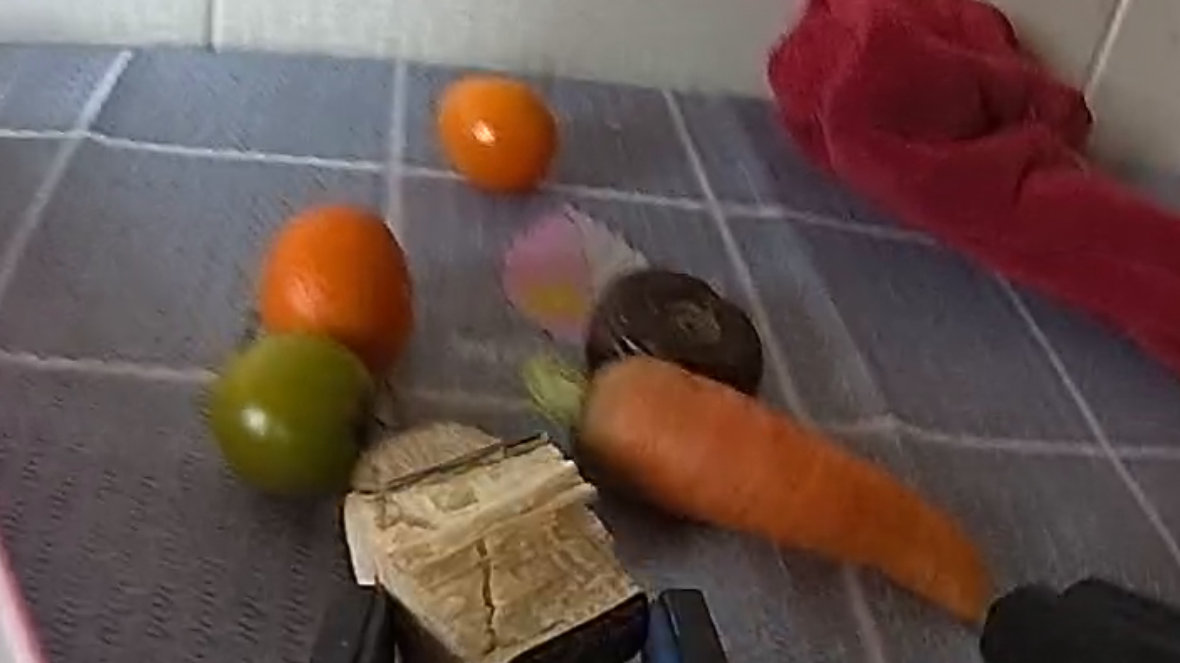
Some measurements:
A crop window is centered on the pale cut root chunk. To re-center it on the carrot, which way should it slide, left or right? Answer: right
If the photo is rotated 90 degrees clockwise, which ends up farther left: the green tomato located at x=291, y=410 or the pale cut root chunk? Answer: the pale cut root chunk
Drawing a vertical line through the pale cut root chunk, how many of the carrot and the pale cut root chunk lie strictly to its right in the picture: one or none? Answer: one
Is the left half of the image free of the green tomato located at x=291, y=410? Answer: no
